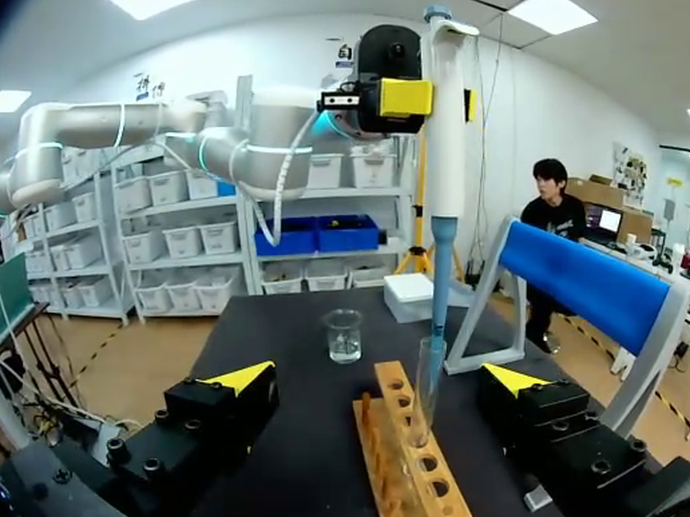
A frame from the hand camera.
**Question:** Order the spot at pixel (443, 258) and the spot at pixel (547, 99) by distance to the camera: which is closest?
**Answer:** The spot at pixel (443, 258), by the look of it.

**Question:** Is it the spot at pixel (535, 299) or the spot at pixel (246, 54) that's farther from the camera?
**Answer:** The farther one is the spot at pixel (246, 54).

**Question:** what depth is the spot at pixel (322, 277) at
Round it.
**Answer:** It's roughly 2.2 m from the lens.

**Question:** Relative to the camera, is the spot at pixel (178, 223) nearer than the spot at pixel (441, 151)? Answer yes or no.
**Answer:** no

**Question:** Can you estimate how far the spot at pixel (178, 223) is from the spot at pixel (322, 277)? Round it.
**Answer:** roughly 1.4 m

